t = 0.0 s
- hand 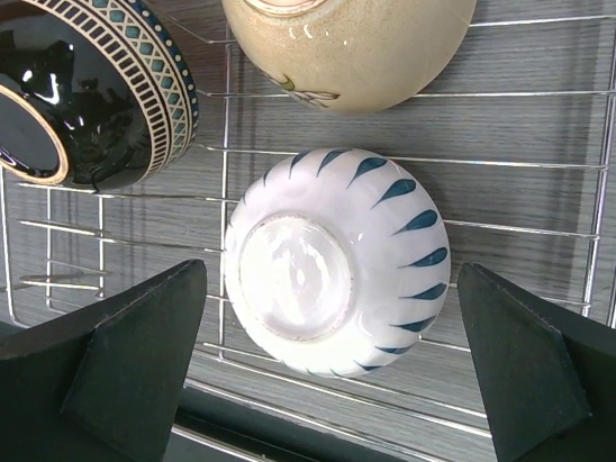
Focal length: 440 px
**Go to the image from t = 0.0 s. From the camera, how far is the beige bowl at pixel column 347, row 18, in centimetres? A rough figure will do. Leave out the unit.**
16

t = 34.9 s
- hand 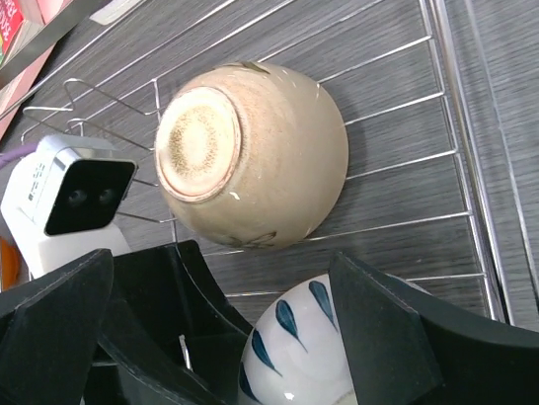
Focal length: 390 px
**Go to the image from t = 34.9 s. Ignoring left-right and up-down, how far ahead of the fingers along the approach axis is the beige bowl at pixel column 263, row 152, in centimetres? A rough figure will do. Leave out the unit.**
5

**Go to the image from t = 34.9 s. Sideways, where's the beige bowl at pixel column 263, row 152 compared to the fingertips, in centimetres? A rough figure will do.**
right by 2

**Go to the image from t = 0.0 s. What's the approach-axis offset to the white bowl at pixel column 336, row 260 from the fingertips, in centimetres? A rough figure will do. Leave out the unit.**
2

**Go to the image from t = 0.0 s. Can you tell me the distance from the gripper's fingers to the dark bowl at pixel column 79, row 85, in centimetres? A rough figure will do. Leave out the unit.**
13

